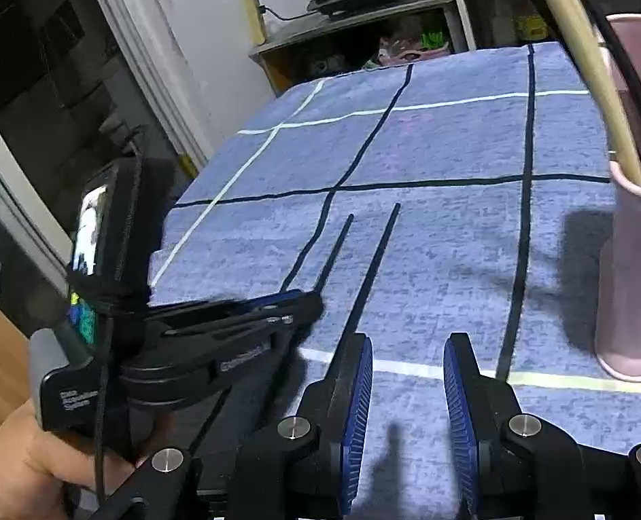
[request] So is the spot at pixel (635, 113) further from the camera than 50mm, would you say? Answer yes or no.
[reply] yes
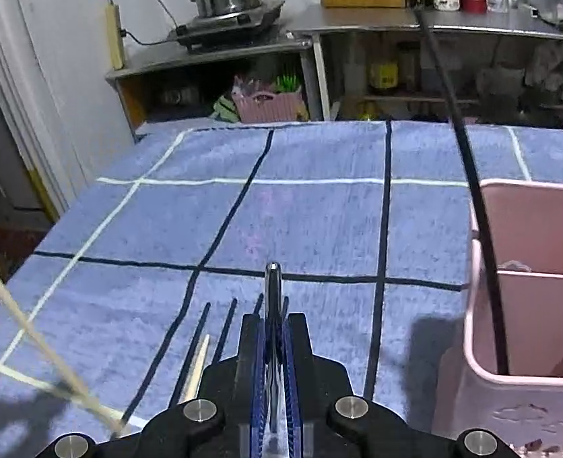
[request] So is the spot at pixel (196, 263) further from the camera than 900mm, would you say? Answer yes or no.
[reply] no
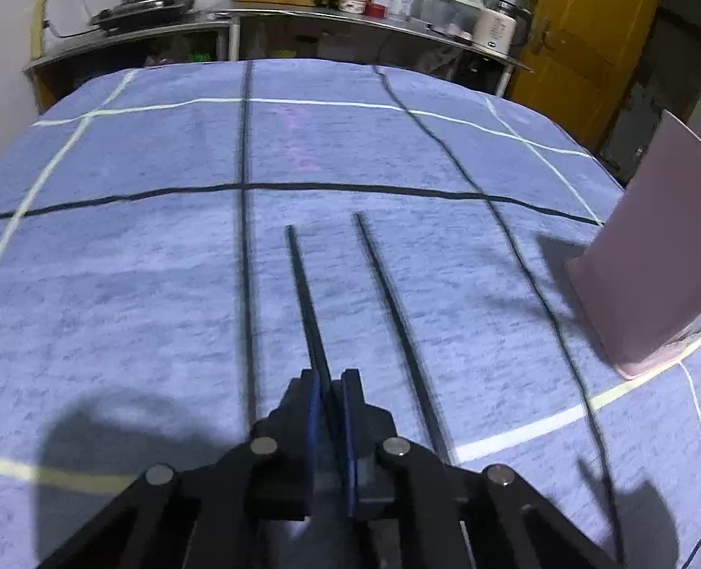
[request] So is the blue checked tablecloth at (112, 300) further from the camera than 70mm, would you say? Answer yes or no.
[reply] yes
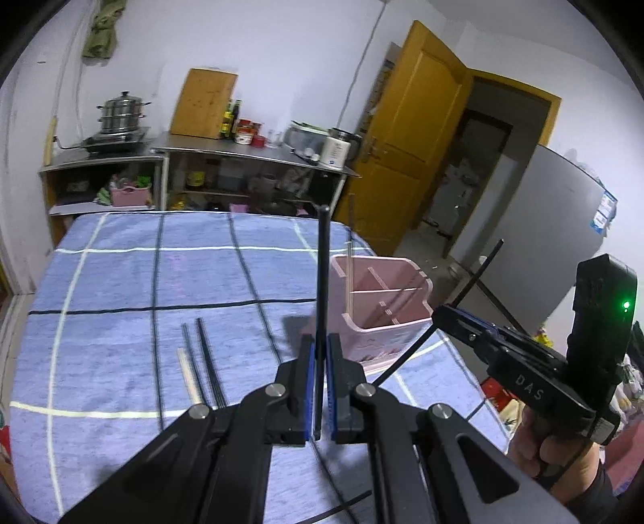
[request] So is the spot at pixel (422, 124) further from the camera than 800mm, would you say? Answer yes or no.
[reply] yes
